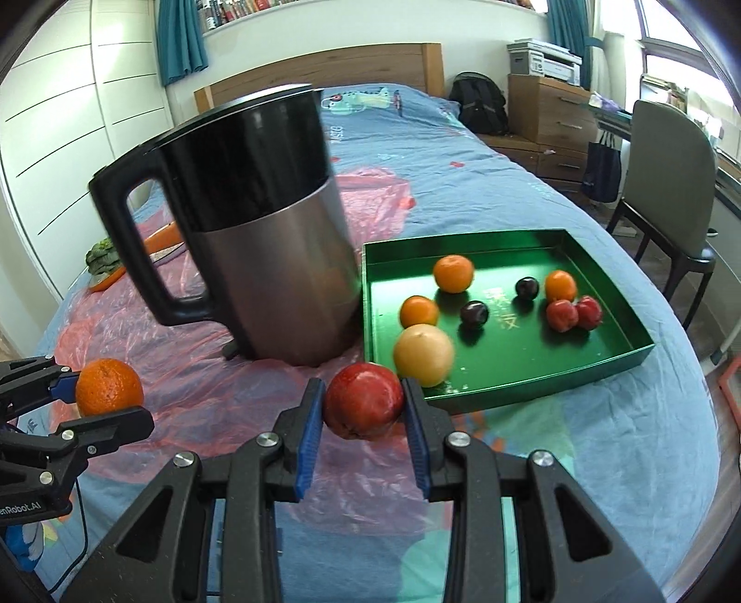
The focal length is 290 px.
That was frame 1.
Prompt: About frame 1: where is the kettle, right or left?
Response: Left.

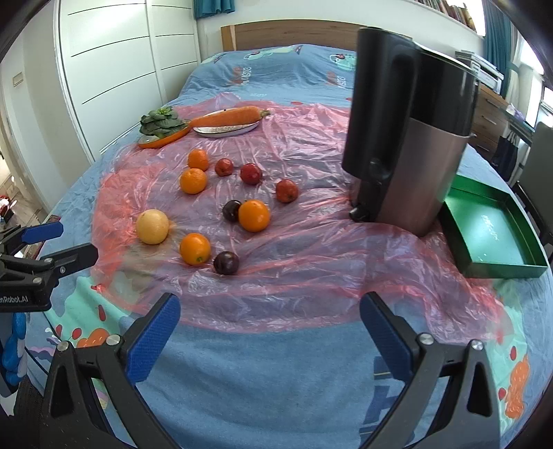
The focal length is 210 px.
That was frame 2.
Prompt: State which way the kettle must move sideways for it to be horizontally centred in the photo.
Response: Left.

